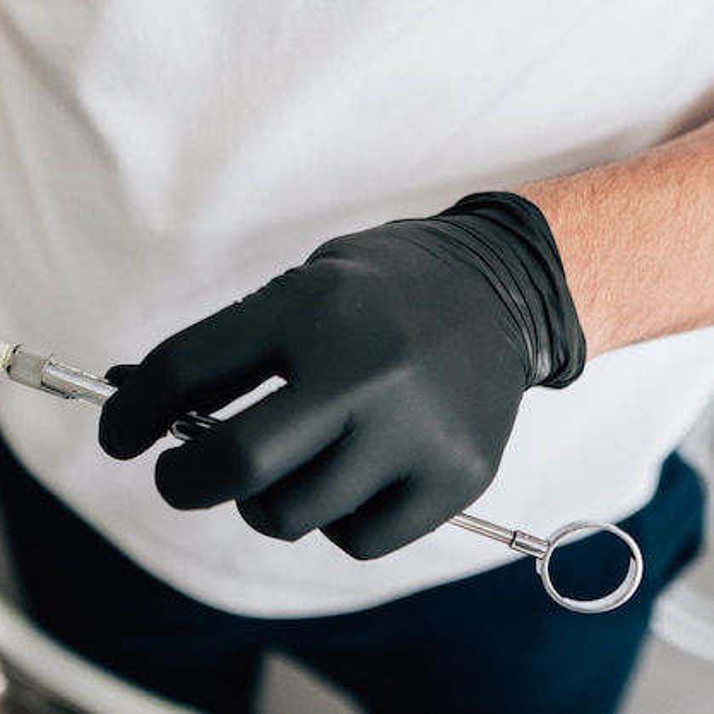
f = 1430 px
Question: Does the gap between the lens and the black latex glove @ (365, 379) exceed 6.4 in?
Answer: Yes.

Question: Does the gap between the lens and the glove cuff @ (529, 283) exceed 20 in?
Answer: No.

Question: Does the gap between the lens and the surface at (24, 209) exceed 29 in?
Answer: No.

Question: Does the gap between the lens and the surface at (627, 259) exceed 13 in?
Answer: Yes.

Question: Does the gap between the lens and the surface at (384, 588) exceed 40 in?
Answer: No.

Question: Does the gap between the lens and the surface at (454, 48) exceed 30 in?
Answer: No.

